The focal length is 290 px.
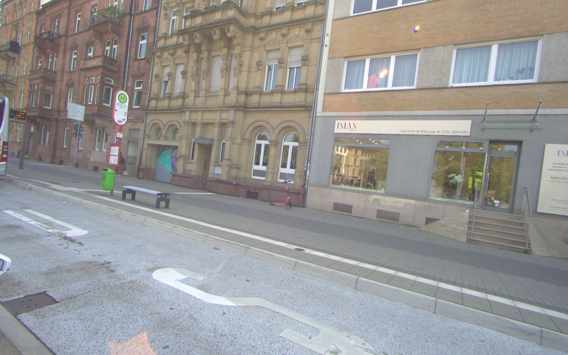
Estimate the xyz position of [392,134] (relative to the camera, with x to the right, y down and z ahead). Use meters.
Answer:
(4.53, -2.07, 12.30)

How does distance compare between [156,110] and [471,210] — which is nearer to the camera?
[471,210]

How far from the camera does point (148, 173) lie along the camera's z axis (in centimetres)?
2133

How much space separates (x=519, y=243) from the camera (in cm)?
876

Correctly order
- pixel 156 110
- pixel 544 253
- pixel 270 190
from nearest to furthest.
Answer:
pixel 544 253
pixel 270 190
pixel 156 110

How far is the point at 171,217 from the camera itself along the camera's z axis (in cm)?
712

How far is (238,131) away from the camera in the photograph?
16.3 meters

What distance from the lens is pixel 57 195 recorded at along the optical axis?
902 cm

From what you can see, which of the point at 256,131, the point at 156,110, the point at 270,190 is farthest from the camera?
the point at 156,110

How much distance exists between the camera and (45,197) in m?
8.88

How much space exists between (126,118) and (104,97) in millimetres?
18183

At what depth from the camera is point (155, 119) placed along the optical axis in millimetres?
20565

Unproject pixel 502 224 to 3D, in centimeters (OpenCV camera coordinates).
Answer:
(710, 123, 956)

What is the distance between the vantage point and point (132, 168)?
75.5 feet

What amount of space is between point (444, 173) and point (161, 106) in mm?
18733

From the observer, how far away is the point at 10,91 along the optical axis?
3547 cm

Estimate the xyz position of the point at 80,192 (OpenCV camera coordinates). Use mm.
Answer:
(-6951, 229, 9900)

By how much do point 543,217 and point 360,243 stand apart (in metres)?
7.06

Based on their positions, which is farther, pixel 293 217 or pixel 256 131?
pixel 256 131

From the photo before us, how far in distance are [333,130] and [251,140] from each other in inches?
194

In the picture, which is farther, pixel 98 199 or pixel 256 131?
pixel 256 131

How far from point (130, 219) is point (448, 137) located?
11.2 metres

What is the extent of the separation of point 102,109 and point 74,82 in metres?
8.01
